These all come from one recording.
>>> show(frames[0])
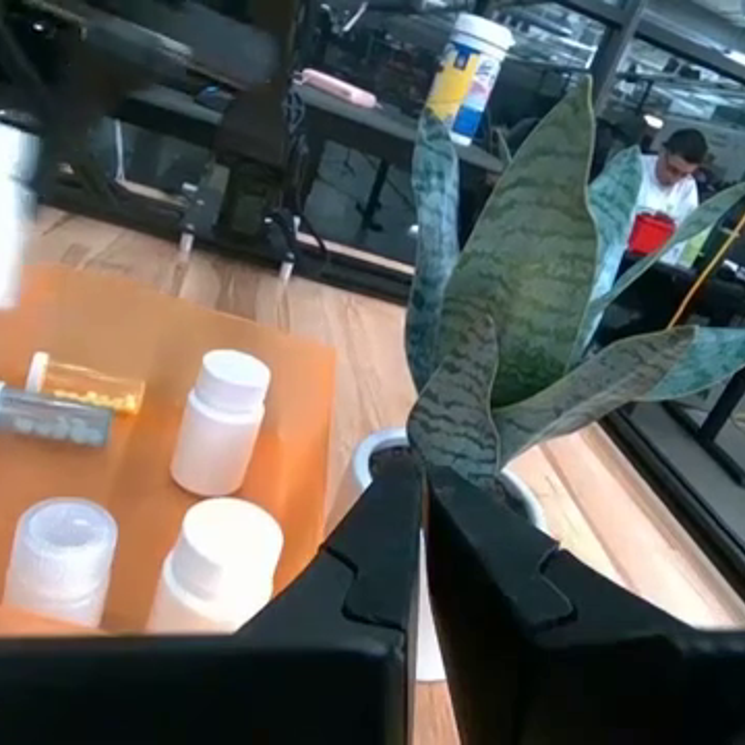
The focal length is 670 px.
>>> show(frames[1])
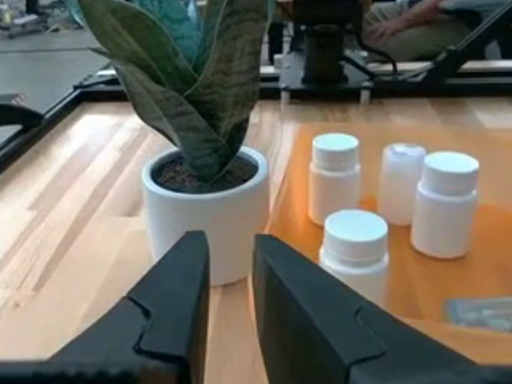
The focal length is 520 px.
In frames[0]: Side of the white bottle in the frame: left.
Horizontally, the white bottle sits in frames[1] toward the right.
